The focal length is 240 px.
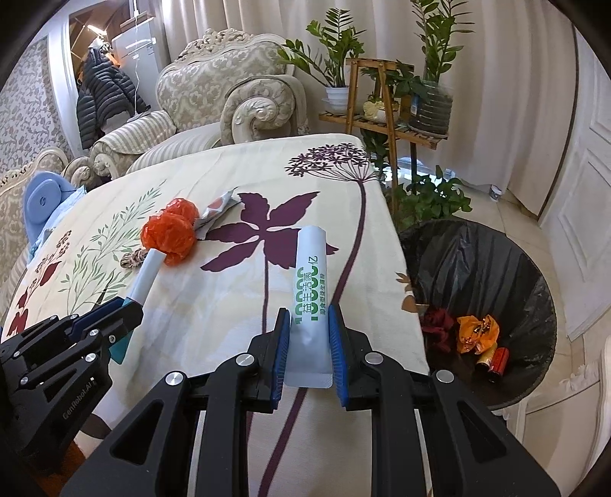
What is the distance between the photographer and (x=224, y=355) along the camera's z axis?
5.24 inches

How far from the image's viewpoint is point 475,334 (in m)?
0.245

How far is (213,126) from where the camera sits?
1.091 meters

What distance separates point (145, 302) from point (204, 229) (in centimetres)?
9.2

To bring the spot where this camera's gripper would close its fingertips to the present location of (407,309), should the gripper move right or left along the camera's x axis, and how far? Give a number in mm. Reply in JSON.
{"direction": "right", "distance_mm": 64}

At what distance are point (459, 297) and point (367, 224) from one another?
0.199 meters

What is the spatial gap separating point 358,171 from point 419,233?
0.413 feet

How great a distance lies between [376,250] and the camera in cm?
17.8

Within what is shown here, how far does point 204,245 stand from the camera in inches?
8.09

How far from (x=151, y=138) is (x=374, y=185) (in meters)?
1.585

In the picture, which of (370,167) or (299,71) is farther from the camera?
(299,71)

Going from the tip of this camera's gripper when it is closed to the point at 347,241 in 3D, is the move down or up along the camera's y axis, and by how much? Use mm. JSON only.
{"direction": "up", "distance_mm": 49}

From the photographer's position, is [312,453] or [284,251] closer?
[312,453]

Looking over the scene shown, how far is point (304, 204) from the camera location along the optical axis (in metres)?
0.225

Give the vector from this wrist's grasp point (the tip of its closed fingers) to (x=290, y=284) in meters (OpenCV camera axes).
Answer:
(-0.014, -0.017, 0.034)

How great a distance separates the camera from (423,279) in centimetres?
31.9

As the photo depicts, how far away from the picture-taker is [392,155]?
834 millimetres

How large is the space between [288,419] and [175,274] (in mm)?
153

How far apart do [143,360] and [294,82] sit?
4.185ft

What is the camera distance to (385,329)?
134 millimetres

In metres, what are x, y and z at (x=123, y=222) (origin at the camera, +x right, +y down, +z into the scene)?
(-0.273, -0.051, 0.266)

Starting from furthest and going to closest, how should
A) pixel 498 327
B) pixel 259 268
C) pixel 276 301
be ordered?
pixel 498 327, pixel 259 268, pixel 276 301

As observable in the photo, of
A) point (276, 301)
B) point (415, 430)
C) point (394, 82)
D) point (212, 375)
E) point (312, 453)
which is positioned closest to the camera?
point (415, 430)

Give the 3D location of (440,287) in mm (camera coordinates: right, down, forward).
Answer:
(191, 44, 297)

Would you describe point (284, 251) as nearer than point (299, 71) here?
Yes

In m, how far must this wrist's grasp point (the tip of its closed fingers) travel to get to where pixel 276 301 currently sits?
0.036

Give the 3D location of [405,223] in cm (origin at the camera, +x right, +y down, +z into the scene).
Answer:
(39.4, -13.4, 88.5)
